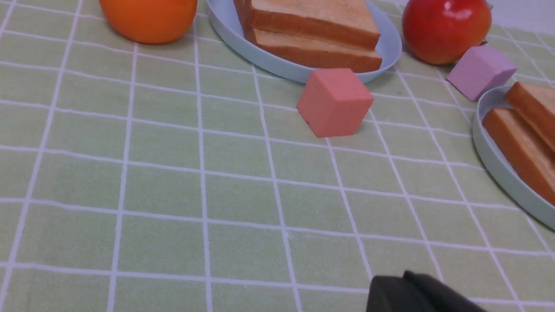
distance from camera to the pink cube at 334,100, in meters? 0.332 m
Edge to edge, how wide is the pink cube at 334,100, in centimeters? 4.8 cm
